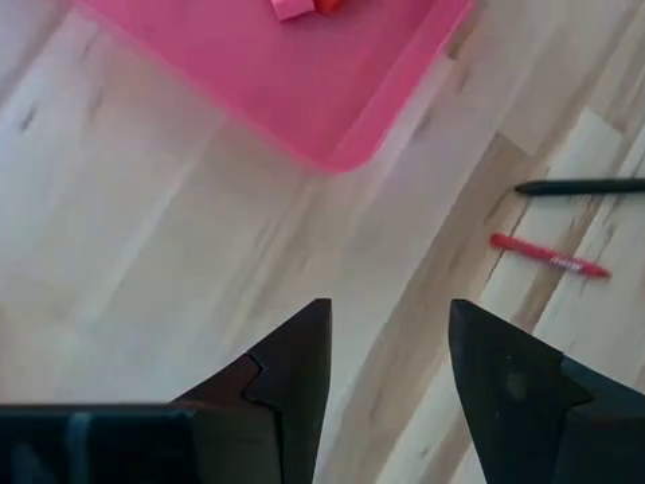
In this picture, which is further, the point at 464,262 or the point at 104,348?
the point at 464,262

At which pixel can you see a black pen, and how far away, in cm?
(610, 187), 26.3 cm

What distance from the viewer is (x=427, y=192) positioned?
0.817 feet

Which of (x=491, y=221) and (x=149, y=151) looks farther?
(x=491, y=221)

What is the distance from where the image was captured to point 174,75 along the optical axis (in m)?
0.229

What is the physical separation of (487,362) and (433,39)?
220 millimetres

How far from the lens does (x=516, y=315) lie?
25.9cm

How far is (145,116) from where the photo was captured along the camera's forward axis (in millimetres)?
227

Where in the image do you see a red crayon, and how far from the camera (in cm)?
(550,256), 25.9 cm

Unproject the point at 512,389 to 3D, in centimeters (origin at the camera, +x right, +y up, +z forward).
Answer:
(3.2, -2.5, 7.0)

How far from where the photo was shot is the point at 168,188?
230mm

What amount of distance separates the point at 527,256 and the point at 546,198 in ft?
0.125

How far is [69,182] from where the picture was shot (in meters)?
0.223

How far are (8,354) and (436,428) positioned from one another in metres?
0.228

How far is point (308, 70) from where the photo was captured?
236 mm

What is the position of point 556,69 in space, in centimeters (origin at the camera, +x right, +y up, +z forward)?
(14.6, 10.8, 25.9)

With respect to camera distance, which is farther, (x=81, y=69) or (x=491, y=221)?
(x=491, y=221)

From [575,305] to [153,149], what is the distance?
0.265m

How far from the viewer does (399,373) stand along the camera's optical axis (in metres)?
0.249
